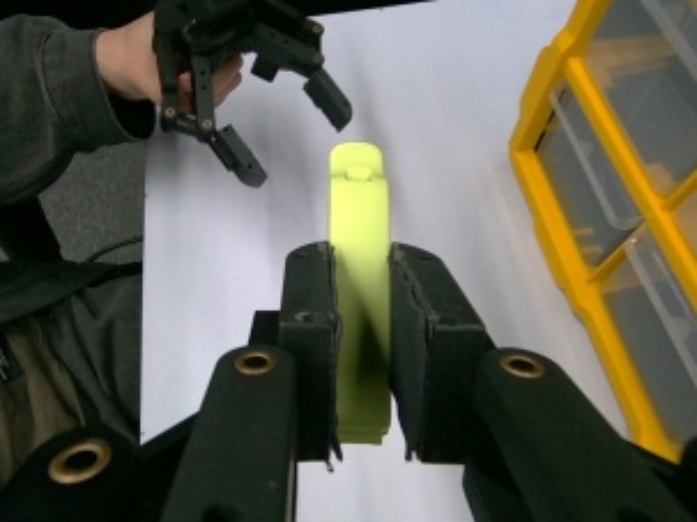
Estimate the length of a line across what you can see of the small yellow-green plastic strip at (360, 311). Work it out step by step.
Physical span ≈ 5.6 cm
Endpoints: (360, 143), (360, 442)
Apparent span = 442 − 143 = 299 px
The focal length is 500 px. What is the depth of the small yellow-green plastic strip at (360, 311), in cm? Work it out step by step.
Distance = focal length × physical span ÷ apparent span = 500 × 5.6 ÷ 299 = 9.4 cm
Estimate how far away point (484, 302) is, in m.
0.377
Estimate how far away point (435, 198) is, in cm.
42.4
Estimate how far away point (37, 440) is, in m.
0.412
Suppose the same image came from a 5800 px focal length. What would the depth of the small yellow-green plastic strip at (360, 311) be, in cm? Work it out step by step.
Distance = focal length × physical span ÷ apparent span = 5800 × 5.6 ÷ 299 = 108.6 cm
